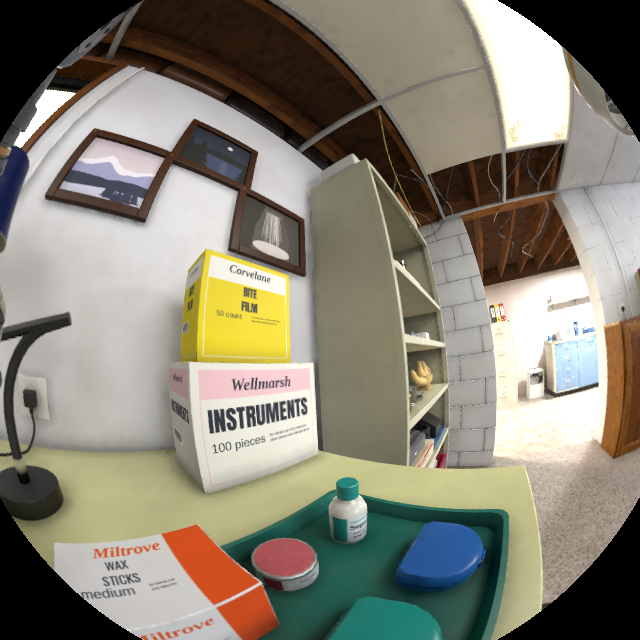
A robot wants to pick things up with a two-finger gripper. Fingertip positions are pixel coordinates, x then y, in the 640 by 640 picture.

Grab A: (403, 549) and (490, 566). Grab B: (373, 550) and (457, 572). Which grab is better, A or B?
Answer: A

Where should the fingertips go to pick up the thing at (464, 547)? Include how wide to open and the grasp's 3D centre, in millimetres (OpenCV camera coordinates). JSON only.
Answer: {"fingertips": [[398, 556], [493, 562]], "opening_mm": 89, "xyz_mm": [105, 203, 79]}

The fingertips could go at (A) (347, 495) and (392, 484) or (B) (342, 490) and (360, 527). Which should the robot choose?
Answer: B

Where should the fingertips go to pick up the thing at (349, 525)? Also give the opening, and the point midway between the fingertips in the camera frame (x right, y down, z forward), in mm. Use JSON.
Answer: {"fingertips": [[320, 510], [373, 500]], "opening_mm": 55, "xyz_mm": [27, 184, 162]}

